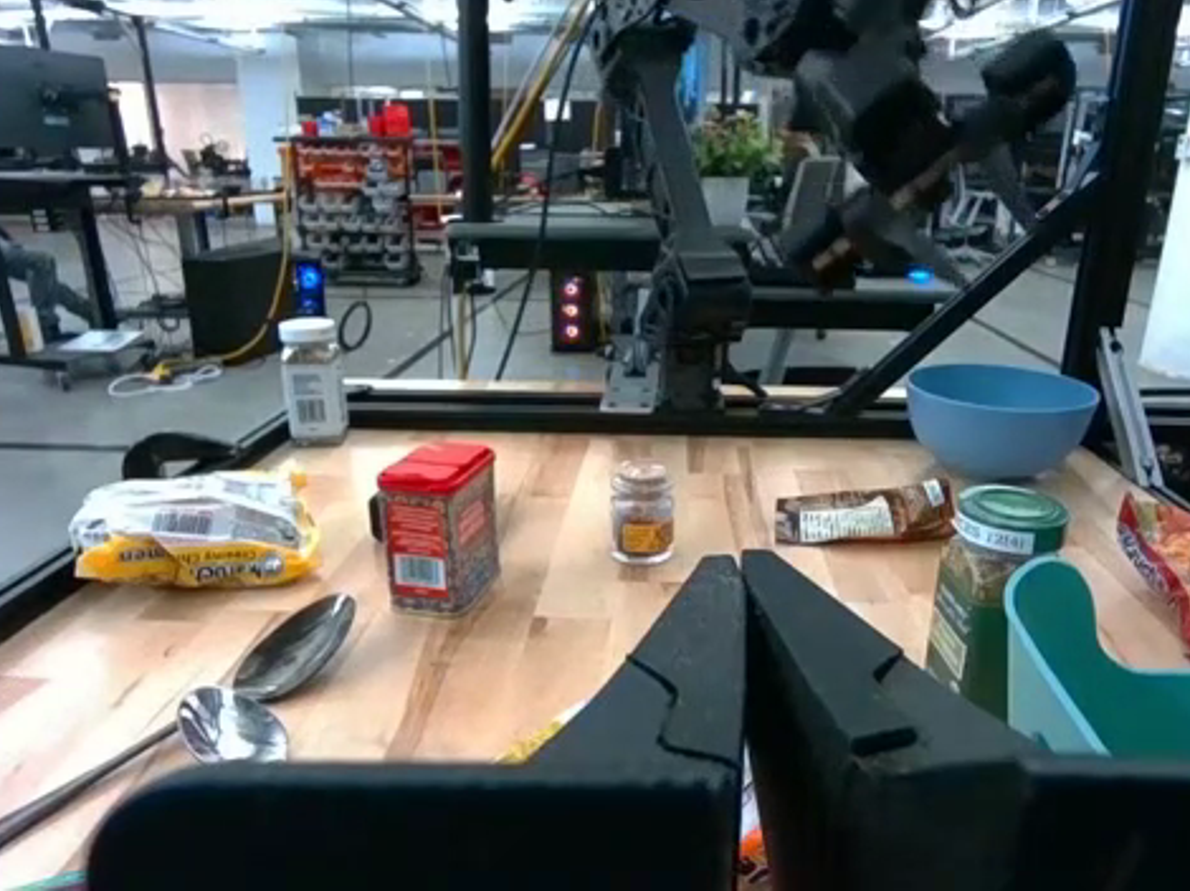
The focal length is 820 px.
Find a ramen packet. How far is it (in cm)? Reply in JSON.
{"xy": [191, 532], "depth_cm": 47.0}
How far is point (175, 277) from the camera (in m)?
4.926
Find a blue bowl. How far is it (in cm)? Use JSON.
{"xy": [996, 413], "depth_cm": 61.8}
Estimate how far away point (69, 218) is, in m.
4.224
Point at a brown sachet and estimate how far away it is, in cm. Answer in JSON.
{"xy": [867, 515], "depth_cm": 56.3}
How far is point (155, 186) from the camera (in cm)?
429.9
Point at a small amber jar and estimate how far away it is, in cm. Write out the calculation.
Pixel: (641, 487)
Edge pixels: (643, 461), (643, 563)
Apparent span = 563 - 461 = 102 px
True span ≈ 6.4 cm
Distance = focal length * true span / apparent span = 820 * 6.4 / 102 = 51.5 cm
